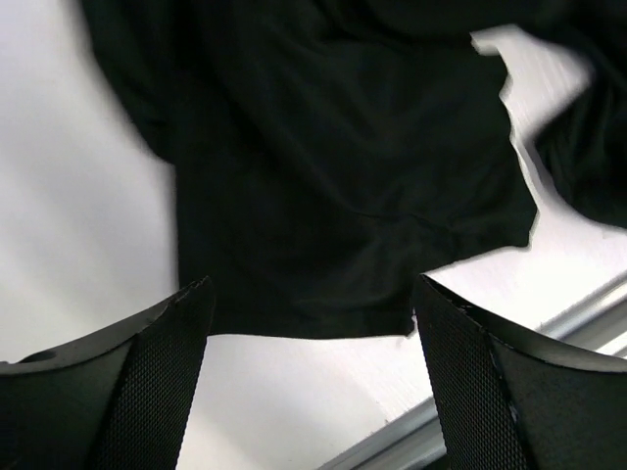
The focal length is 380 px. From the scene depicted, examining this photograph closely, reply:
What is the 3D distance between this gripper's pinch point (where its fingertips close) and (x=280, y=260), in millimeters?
74

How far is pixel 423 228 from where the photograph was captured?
22.5cm

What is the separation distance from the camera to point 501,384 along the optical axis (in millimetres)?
79

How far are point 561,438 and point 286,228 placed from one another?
167 millimetres

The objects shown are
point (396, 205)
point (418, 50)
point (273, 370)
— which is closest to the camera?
point (418, 50)

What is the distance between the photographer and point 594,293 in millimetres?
252

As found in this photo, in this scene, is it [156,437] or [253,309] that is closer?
[156,437]

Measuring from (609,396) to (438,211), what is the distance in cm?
17.8

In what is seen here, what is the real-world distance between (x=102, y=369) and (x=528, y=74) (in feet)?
0.766

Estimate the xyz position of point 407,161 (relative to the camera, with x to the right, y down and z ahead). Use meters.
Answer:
(0.049, -0.040, 0.208)

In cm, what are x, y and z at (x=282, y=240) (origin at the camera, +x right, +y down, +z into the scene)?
(-1.9, 0.3, 21.7)

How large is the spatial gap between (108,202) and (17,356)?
0.388 feet

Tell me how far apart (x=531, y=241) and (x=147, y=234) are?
0.231 meters

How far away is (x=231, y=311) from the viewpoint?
228 millimetres

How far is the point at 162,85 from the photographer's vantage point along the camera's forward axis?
0.189 m

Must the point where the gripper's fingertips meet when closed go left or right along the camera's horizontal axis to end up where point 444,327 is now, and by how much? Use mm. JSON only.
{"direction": "right", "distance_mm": 40}

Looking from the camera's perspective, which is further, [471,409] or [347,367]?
[347,367]

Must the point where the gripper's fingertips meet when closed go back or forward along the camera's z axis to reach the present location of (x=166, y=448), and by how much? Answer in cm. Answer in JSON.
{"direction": "back", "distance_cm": 4.7}

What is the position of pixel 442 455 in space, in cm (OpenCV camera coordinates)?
(9.3, 16.3, 27.9)

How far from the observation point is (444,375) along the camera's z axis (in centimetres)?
11.3

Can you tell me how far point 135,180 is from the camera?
207 mm

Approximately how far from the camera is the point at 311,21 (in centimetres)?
18.5

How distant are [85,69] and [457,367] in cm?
21.1

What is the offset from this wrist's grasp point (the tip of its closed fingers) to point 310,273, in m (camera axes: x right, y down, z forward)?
(-0.002, 0.005, 0.075)

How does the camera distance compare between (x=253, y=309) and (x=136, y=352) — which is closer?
(x=136, y=352)

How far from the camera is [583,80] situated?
0.684 ft

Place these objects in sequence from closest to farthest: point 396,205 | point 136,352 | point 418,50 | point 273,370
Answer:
point 136,352 → point 418,50 → point 396,205 → point 273,370
